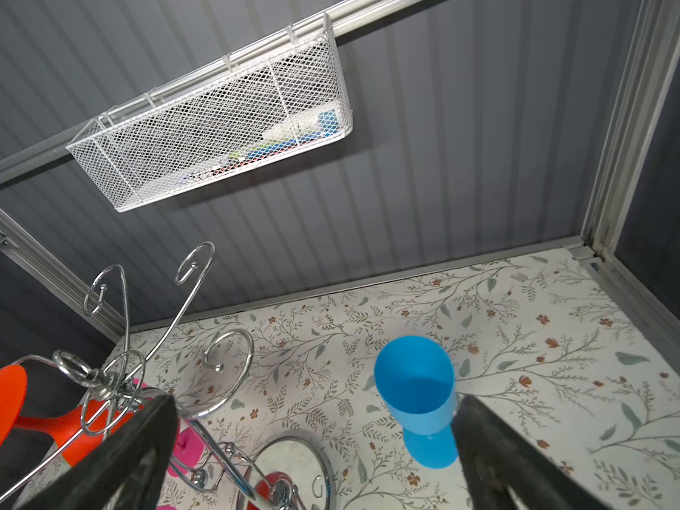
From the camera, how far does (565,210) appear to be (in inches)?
22.61

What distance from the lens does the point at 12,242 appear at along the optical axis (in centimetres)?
59.4

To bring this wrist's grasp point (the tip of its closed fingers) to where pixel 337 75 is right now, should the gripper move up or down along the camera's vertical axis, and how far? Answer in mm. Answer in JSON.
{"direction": "up", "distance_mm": 254}

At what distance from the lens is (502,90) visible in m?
0.443

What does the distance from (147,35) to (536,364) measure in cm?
72.2

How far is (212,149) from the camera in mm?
388

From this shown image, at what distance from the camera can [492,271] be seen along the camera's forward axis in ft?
1.900

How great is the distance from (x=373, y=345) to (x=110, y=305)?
0.766m

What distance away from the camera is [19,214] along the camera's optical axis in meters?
0.583

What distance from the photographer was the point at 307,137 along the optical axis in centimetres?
36.2

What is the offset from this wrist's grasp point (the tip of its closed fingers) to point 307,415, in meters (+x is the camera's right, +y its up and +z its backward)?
(-0.049, -0.205, -0.388)

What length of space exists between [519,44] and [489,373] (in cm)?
43.9

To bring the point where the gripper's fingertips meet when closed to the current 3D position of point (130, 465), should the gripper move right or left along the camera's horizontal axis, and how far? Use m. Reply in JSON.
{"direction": "left", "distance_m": 0.043}

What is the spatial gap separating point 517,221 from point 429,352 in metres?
0.384

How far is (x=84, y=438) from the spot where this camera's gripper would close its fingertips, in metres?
0.311

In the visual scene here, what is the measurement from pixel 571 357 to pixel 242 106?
557 mm

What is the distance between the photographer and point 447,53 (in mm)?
411

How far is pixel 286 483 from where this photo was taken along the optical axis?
0.402 m

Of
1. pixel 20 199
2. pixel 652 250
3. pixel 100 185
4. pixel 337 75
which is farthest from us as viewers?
pixel 20 199

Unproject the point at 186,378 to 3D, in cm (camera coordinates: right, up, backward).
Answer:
(-34.3, -25.6, -61.1)

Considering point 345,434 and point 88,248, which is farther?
point 88,248

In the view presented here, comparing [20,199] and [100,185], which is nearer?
[100,185]

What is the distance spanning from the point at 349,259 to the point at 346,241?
49 mm

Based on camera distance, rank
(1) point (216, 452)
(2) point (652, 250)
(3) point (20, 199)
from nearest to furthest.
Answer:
(1) point (216, 452), (2) point (652, 250), (3) point (20, 199)

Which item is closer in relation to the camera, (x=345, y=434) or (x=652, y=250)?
(x=345, y=434)

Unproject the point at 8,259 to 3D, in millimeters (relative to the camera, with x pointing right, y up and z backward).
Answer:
(-776, -10, -601)

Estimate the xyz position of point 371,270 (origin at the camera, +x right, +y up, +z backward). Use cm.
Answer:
(6.9, -3.2, -67.8)
